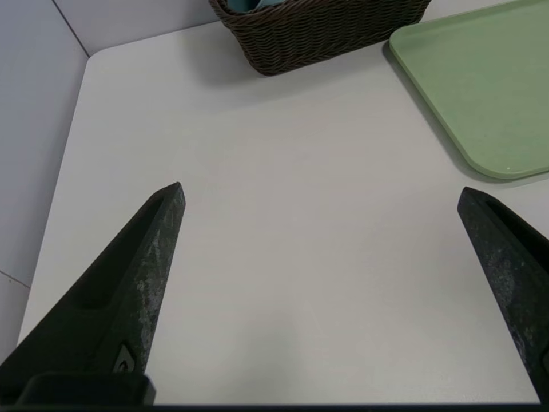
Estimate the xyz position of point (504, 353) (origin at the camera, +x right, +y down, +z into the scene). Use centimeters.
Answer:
(15.7, 10.1, 24.2)

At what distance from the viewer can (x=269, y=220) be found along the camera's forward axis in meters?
0.346

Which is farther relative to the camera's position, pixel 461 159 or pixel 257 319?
pixel 461 159

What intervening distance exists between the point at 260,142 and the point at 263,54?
11.7 centimetres

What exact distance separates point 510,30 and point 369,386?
455 mm

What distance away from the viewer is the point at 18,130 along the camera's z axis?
0.412 metres

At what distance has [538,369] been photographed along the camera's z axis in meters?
0.078

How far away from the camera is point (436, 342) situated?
0.255m

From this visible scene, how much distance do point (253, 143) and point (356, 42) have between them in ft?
0.664

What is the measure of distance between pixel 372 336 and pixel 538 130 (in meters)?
0.263

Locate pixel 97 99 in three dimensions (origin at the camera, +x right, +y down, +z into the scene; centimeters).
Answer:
(-24.5, -14.7, 52.1)

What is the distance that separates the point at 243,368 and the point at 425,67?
384 millimetres

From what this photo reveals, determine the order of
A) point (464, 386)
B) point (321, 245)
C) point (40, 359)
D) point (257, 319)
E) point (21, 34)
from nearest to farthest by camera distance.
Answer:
point (40, 359) < point (464, 386) < point (257, 319) < point (321, 245) < point (21, 34)

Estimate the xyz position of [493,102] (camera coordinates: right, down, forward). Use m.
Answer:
(0.231, -0.109, 0.376)

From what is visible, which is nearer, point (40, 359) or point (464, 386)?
point (40, 359)

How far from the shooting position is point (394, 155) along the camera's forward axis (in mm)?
365

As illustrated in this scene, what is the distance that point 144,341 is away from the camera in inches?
3.43

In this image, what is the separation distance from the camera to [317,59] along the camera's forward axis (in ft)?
1.567

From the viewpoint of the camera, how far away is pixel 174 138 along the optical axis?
443mm

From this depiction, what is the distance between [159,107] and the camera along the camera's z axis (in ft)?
1.589

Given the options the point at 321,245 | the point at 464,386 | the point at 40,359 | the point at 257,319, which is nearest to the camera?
the point at 40,359

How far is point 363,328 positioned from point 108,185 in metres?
0.310

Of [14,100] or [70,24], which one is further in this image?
[70,24]
